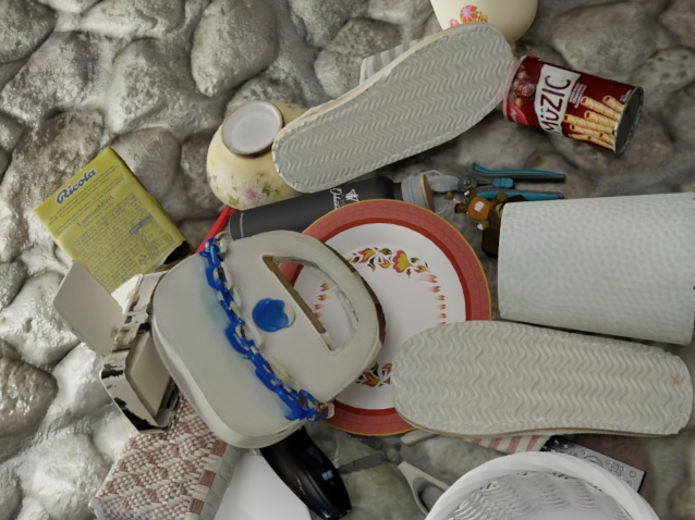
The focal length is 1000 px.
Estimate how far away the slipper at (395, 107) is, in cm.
104.5
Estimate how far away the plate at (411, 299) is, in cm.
97.7
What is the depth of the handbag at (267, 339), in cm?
92.3
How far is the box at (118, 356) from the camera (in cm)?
96.7
